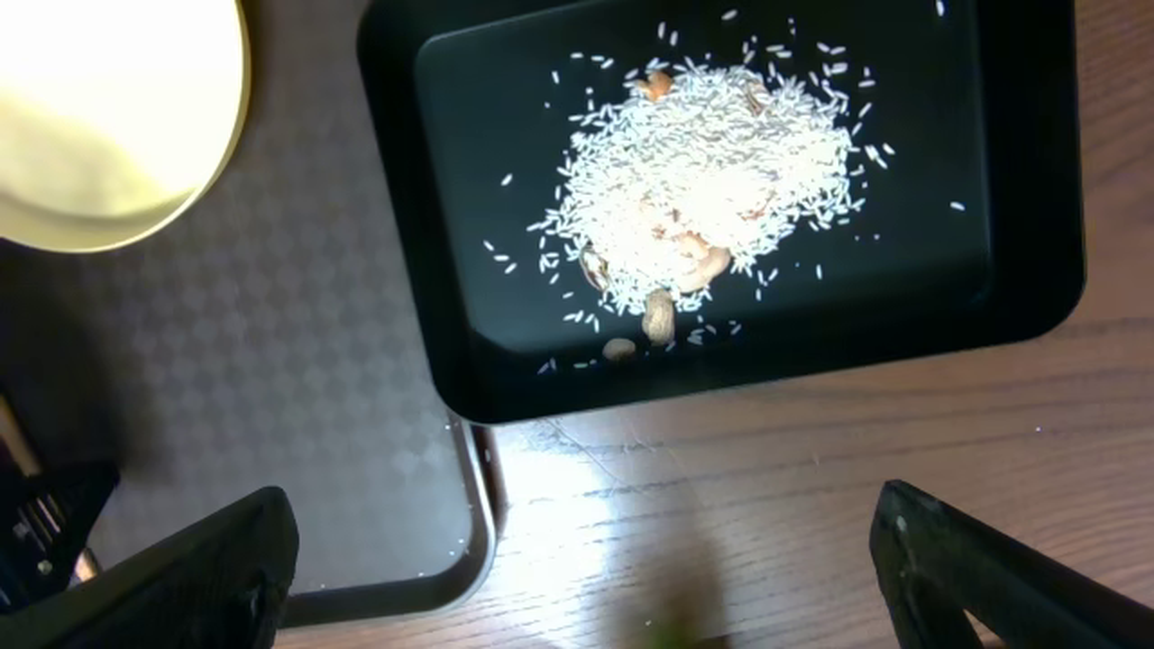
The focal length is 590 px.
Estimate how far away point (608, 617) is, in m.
0.319
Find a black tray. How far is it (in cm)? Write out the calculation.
Pixel: (1019, 217)
Edges: (395, 214), (1079, 186)
Size in the image = √((1079 − 395)² + (214 − 186)²) = 685 px
True size ≈ 28.3 cm
Distance from the camera = focal length × true size ÷ size in the image = 590 × 28.3 ÷ 685 = 24.4 cm
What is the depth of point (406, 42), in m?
0.260
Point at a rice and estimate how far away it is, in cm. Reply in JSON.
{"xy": [713, 172], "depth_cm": 26.7}
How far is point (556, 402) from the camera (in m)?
0.273
